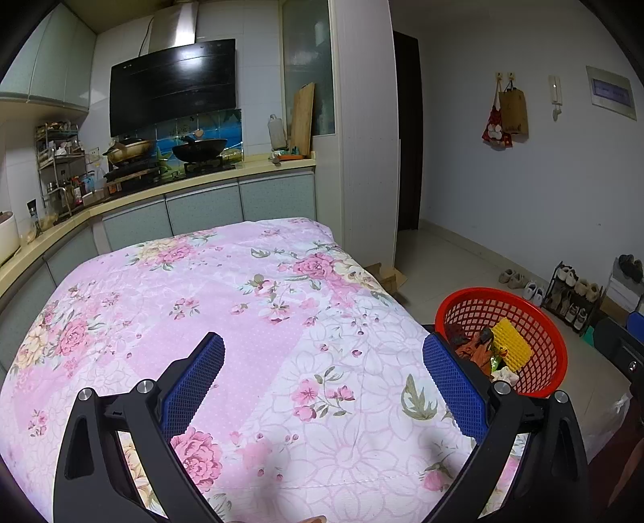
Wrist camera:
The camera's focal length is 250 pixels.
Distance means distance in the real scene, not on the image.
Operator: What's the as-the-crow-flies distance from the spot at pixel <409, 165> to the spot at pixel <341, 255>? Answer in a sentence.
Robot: The spot at pixel <409, 165> and the spot at pixel <341, 255> are 209.7 cm apart.
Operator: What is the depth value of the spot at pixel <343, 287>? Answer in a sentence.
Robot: Along the camera's viewing axis, the spot at pixel <343, 287> is 31.6 cm out.
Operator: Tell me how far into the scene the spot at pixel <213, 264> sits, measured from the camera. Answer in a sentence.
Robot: From the viewpoint of this photo, the spot at pixel <213, 264> is 39.3 cm away.
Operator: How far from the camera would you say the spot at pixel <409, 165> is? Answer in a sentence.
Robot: In this image, the depth of the spot at pixel <409, 165> is roughly 210.0 cm.
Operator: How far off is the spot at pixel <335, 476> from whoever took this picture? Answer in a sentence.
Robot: The distance between the lens and the spot at pixel <335, 476> is 11.9 cm.
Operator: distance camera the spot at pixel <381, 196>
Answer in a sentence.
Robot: The z-distance from the camera to the spot at pixel <381, 196> is 108.0 cm.
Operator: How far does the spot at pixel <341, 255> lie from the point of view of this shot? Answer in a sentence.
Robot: The z-distance from the camera to the spot at pixel <341, 255> is 40.7 cm.
